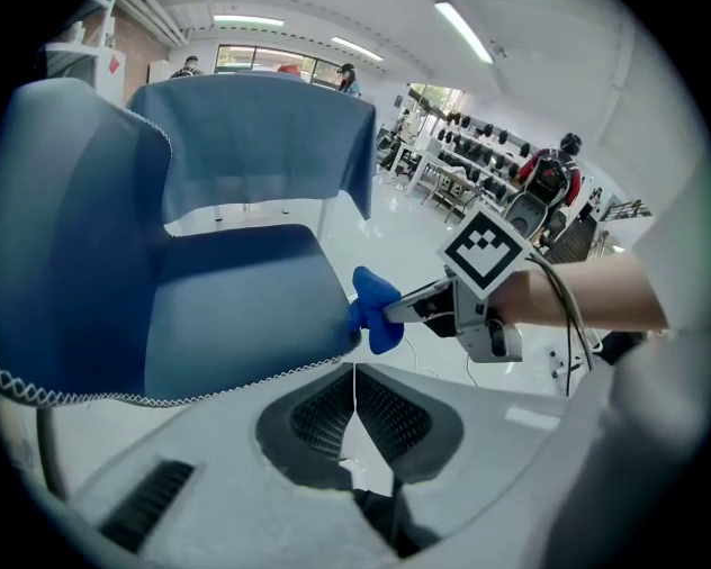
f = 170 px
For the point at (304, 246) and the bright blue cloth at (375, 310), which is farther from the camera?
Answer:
point at (304, 246)
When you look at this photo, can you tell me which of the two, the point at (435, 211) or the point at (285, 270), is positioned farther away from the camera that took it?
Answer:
point at (435, 211)
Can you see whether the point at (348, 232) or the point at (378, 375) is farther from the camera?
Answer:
point at (348, 232)
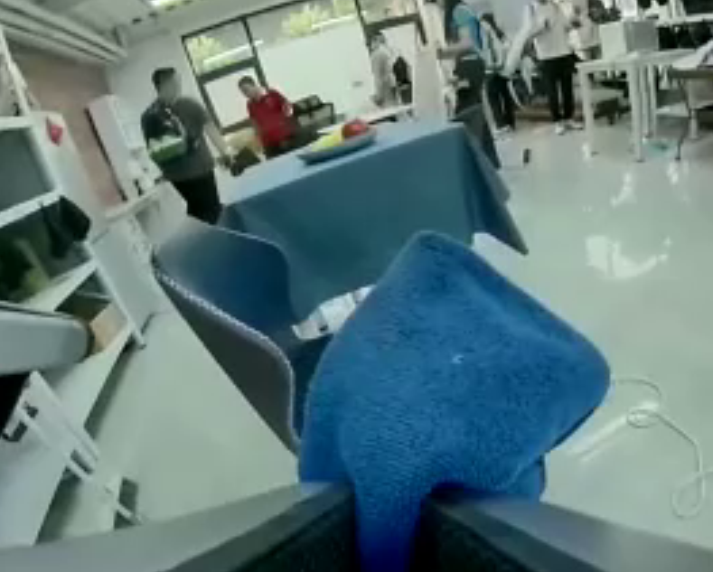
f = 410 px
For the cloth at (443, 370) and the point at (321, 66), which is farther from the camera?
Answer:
point at (321, 66)
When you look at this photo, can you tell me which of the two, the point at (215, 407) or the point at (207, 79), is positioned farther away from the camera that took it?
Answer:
point at (207, 79)
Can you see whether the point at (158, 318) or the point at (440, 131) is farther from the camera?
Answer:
point at (158, 318)
